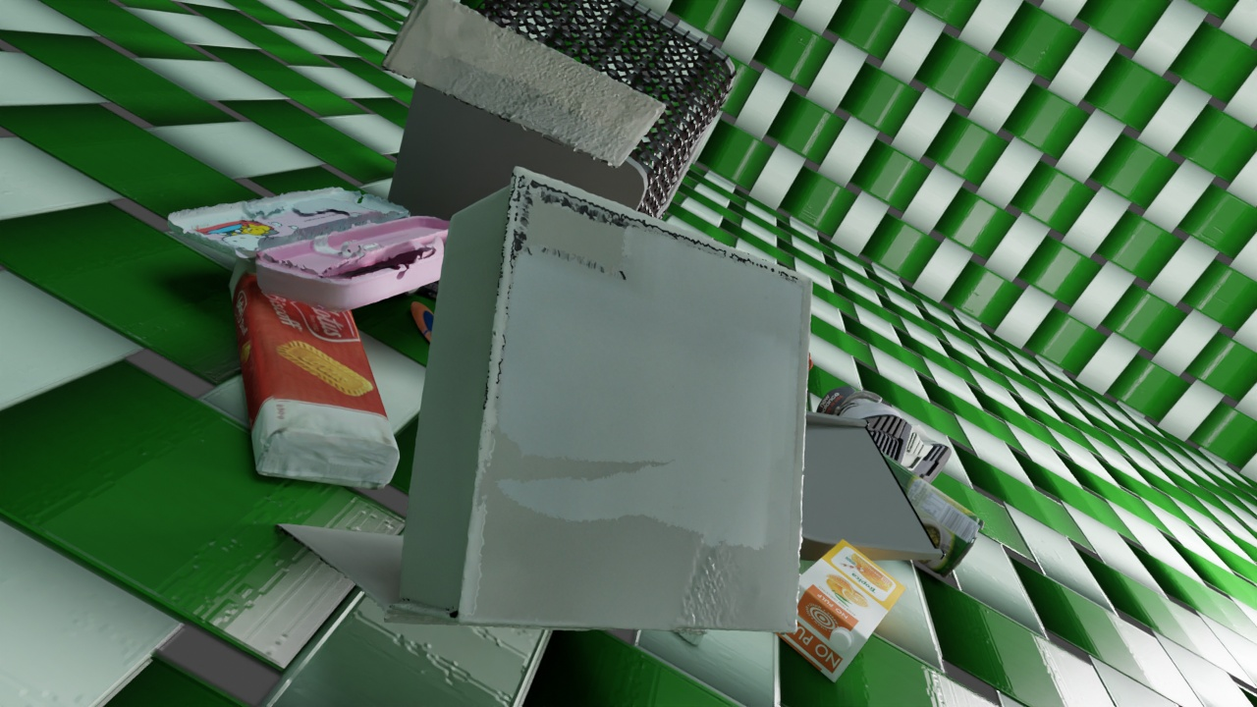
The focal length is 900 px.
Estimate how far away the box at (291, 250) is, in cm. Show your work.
Opposite edges: (168, 222), (442, 266)
Physical size across the line of sight ≈ 20.6 cm
Size in the image = √((442 − 168)² + (266 − 222)²) = 278 px
Distance = focal length × physical size / size in the image = 900 × 20.6 / 278 = 66.7 cm
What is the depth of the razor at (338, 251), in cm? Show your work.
Opposite edges: (263, 238), (437, 281)
Physical size across the line of sight ≈ 15.1 cm
Size in the image = √((437 − 263)² + (281 − 238)²) = 179 px
Distance = focal length × physical size / size in the image = 900 × 15.1 / 179 = 75.9 cm
